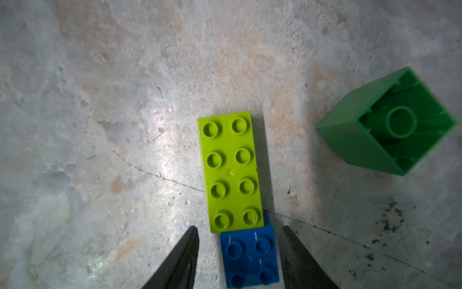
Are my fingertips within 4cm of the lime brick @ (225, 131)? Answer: No
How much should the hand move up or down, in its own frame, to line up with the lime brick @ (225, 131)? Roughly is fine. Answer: It's 5cm up in the gripper's frame.
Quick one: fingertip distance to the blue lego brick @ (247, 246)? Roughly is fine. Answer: My estimate: 1cm.
